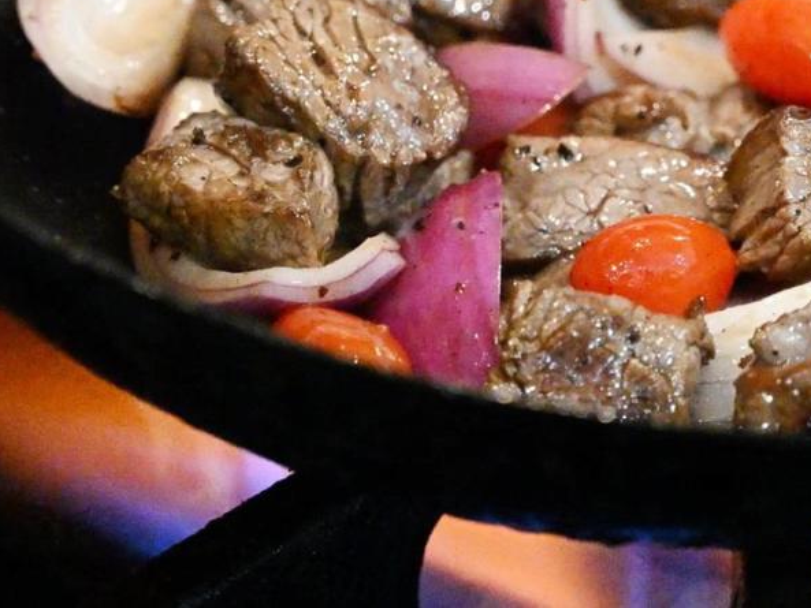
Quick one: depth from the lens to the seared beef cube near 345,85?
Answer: 25.4 cm
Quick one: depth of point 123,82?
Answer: 27.1 cm
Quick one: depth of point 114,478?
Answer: 24.0 cm
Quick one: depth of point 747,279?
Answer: 25.2 cm
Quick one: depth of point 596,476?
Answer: 19.5 cm
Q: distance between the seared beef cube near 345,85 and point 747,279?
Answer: 5.7 cm
